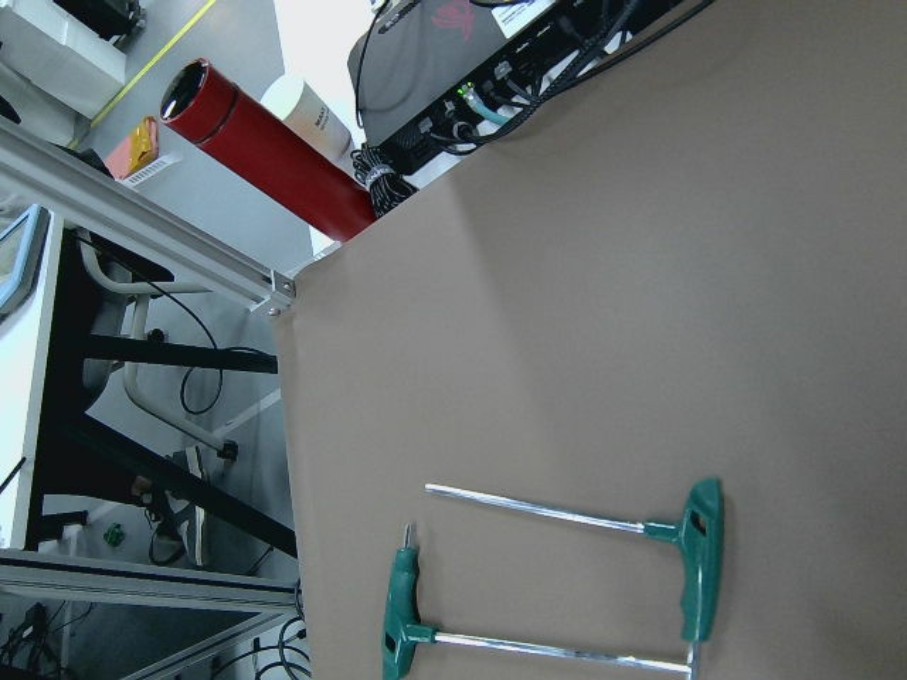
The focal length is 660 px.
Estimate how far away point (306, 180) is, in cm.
62.7
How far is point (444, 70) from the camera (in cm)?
62.8
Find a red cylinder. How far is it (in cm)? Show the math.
Position in the image: (271, 157)
Endpoints: (248, 181), (291, 129)
Size in the image = sqrt((291 - 248)**2 + (181 - 129)**2) = 67 px
Actual size ~ 6.2 cm
Distance = focal length * actual size / size in the image = 660 * 6.2 / 67 = 61.1 cm
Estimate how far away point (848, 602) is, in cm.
30.3
